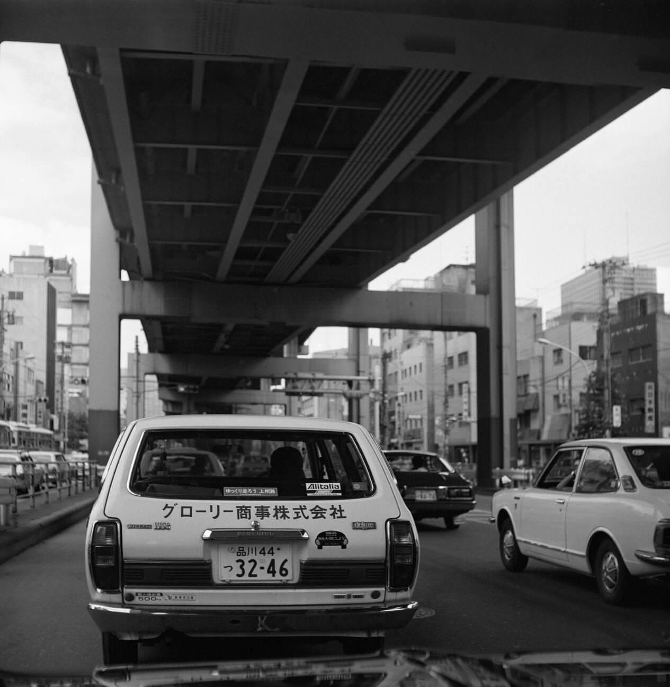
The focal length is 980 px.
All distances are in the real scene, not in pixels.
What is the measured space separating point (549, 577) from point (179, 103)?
1282 cm

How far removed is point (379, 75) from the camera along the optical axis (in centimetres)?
1794

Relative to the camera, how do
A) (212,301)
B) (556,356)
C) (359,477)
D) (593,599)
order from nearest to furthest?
(359,477)
(593,599)
(212,301)
(556,356)

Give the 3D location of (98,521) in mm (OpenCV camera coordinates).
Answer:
(-1267, 952, 5238)

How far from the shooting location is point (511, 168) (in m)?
22.0

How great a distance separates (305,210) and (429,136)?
8742 mm

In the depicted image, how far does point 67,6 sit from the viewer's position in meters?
12.4

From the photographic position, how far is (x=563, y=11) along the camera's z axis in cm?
1238

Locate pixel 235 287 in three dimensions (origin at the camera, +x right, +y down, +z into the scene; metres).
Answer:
(-3.72, -2.08, 36.62)

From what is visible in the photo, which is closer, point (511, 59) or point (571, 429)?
point (511, 59)

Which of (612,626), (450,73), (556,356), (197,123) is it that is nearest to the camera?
(612,626)

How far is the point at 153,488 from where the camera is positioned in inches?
222

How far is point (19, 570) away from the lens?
1121 centimetres

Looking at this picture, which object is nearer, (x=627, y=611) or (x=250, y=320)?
(x=627, y=611)

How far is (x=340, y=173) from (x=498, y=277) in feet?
51.9

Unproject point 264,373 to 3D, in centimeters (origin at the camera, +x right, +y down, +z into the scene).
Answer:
(-455, 195, 6325)

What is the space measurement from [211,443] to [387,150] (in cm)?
889

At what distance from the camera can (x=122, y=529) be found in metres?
5.20

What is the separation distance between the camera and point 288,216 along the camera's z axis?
26.7 metres

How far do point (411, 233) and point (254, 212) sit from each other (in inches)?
184

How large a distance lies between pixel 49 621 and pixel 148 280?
29.3 metres

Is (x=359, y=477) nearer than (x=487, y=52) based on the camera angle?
Yes

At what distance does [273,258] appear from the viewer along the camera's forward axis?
114ft
